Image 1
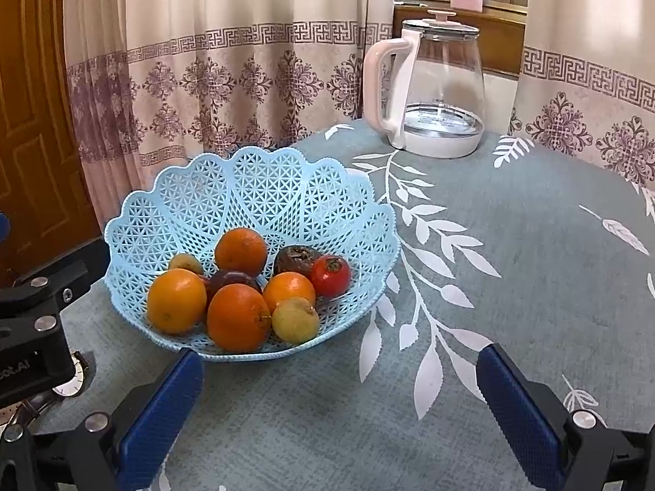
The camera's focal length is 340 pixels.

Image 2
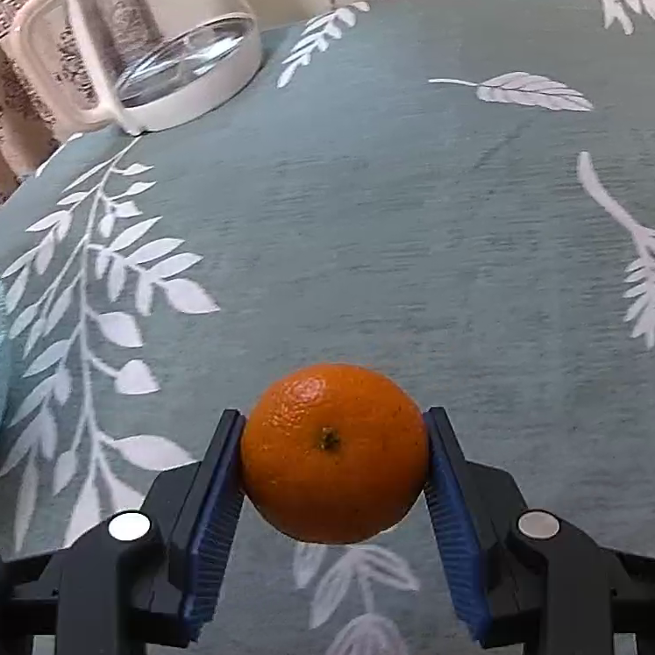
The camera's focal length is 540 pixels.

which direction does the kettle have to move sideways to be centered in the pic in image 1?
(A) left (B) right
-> A
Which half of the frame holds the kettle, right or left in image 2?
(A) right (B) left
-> B
